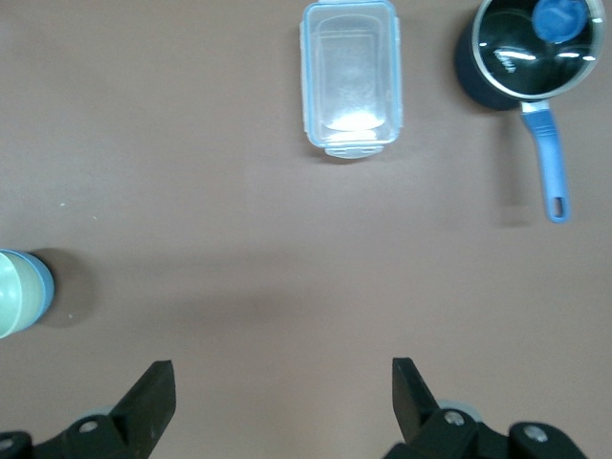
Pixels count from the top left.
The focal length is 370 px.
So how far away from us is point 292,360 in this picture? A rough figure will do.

Approx. 632 millimeters

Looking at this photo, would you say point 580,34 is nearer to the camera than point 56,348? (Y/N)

Y

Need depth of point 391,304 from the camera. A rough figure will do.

Approx. 620 millimeters

